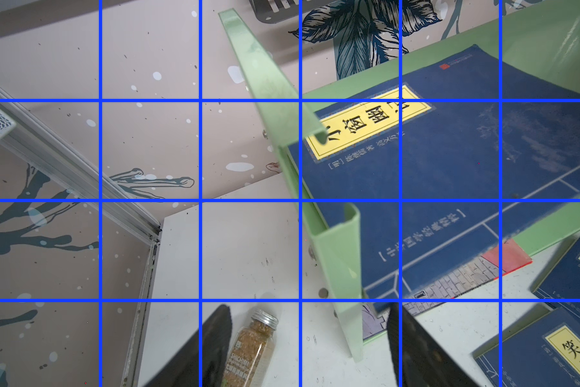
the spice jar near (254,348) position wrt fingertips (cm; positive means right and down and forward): (-7.1, 22.8, 11.4)
